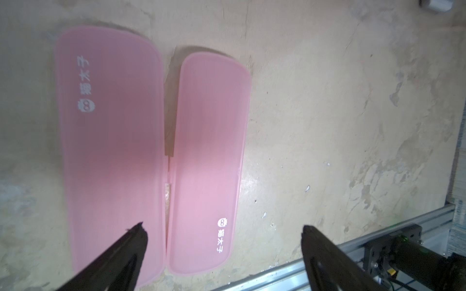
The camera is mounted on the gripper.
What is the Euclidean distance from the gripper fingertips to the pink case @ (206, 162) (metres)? 0.081 m
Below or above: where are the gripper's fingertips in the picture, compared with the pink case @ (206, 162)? below
